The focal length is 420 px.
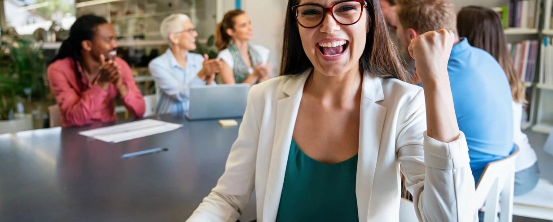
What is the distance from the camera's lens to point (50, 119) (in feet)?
8.85

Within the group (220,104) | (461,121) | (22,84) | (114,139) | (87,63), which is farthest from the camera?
(22,84)

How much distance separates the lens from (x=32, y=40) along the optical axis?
367cm

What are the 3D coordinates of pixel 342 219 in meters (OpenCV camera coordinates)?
(0.17, 0.28, 1.09)

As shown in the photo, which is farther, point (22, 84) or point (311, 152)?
point (22, 84)

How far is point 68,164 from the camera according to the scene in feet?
5.41

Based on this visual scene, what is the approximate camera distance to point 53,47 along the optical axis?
3.75m

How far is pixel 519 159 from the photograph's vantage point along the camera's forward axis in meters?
2.09

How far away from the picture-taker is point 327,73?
1086mm

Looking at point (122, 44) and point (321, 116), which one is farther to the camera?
point (122, 44)

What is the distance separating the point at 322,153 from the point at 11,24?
11.5 ft

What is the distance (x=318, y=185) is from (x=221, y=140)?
38.6 inches

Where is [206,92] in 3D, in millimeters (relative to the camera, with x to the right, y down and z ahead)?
(-401, -105, 2420)

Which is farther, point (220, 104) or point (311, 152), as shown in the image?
point (220, 104)

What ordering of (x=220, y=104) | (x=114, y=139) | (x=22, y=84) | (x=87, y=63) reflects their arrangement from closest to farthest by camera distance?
(x=114, y=139) < (x=220, y=104) < (x=87, y=63) < (x=22, y=84)

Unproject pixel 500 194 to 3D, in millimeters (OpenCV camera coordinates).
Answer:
(901, 334, 1690)

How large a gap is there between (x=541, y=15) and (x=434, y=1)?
7.73 ft

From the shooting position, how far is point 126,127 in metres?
2.28

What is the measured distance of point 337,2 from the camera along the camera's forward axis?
1030 mm

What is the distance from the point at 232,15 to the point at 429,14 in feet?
6.81

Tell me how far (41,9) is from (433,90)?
3.82 meters

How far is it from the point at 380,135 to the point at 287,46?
402 mm

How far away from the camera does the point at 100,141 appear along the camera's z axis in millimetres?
1998
